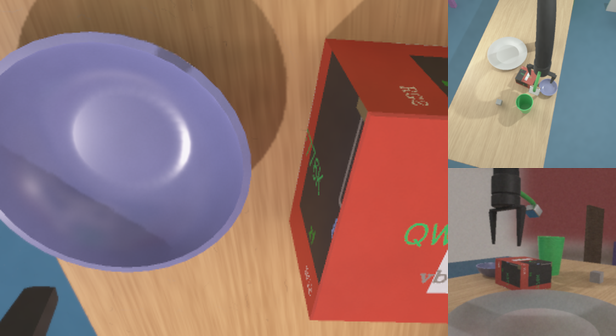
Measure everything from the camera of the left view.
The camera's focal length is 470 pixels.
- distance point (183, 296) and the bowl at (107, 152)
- 98 mm
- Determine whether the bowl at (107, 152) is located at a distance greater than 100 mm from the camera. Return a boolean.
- true
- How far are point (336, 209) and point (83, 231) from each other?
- 114 mm
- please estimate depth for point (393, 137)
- 130 mm
